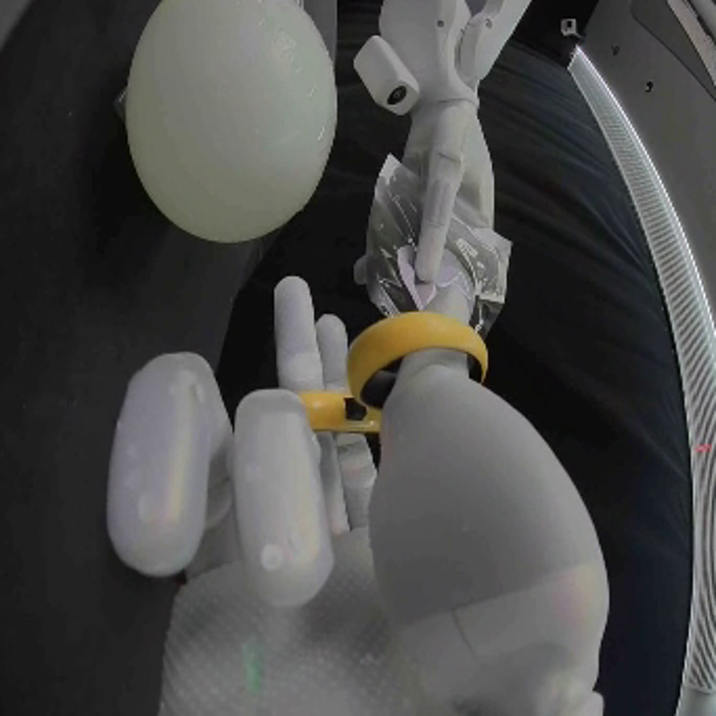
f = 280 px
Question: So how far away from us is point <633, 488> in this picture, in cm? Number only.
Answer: 63.4

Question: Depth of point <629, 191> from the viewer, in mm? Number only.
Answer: 1039

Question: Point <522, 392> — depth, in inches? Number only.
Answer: 28.7

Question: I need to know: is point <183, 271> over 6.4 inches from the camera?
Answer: yes

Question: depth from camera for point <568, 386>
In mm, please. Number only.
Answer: 737

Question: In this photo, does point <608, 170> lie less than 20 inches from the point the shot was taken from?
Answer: no

